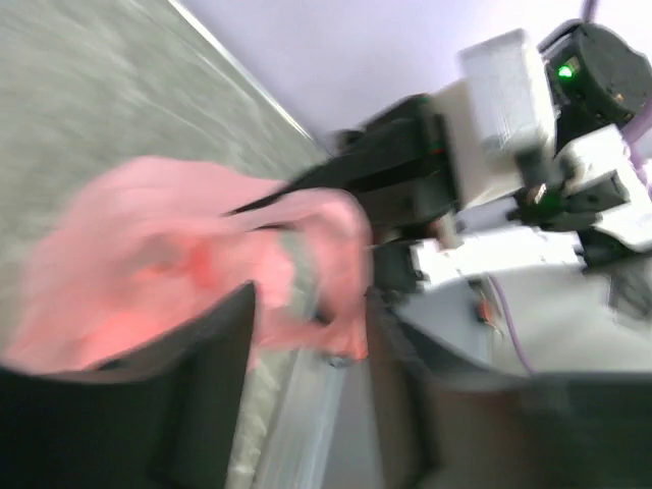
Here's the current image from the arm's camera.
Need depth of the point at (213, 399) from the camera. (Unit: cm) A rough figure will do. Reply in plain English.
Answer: Its depth is about 10 centimeters.
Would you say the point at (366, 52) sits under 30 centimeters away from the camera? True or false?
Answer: false
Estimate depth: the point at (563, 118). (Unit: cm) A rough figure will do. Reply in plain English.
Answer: 20 centimeters from the camera.
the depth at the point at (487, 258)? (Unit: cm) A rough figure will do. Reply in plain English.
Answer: Approximately 49 centimeters.
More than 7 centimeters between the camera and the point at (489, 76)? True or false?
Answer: true
